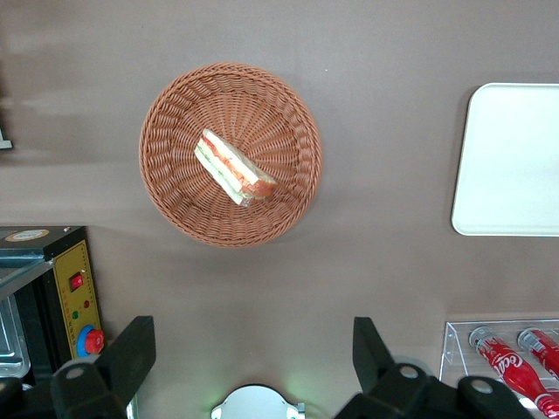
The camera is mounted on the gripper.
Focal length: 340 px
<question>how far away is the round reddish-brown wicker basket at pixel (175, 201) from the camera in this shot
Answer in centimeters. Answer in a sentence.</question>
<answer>The round reddish-brown wicker basket at pixel (175, 201) appears at a camera distance of 58.5 cm.</answer>
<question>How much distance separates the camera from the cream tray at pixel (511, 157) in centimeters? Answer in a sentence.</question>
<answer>The distance from the camera to the cream tray at pixel (511, 157) is 58.9 cm.</answer>
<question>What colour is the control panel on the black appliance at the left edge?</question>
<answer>Yellow</answer>
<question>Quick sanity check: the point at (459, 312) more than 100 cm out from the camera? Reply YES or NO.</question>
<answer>NO.</answer>
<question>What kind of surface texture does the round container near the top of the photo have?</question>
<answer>Woven wicker</answer>
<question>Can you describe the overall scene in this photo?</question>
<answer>A grey surface is seen from above, with a sandwich in a round woven basket and a plain pale tray to the right. A black appliance with a yellow panel sits at the left, and red bottles lie in a clear container at the lower right. Dark gripper fingers reach in from the bottom edge, with a white rounded object between them.</answer>
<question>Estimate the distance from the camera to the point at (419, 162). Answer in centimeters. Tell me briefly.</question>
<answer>The depth of the point at (419, 162) is 59.4 cm.</answer>
